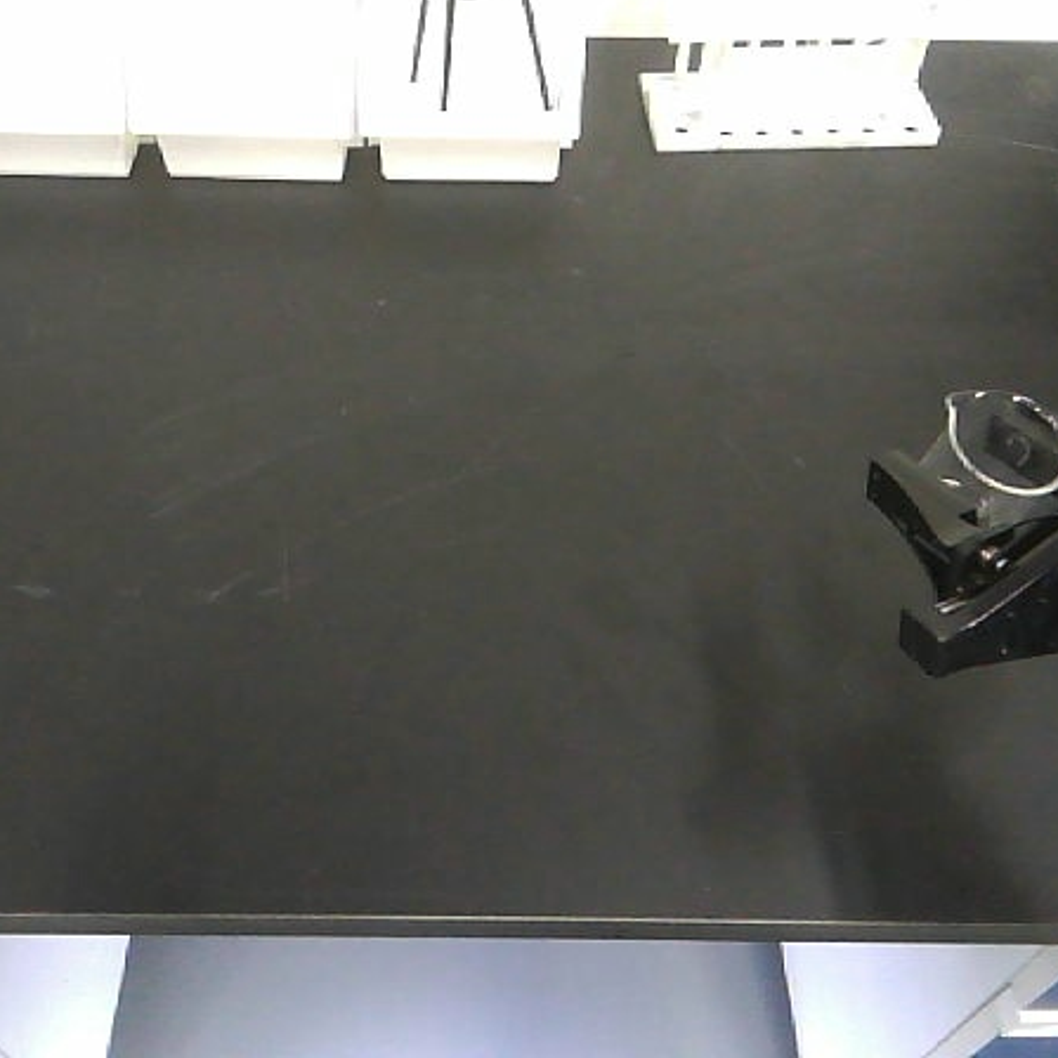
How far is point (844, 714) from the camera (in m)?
0.585
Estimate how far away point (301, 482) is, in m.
0.678
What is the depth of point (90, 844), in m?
0.539
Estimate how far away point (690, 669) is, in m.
0.596
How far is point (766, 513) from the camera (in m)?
0.663
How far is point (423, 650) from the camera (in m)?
0.606
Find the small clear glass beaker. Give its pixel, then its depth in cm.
(1011, 452), 48.0 cm
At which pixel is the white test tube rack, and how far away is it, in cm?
(721, 93), 89.2 cm
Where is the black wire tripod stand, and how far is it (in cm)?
(527, 3), 96.9 cm
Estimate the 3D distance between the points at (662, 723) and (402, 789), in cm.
13.2
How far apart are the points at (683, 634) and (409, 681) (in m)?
0.146
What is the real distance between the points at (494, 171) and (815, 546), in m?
0.381
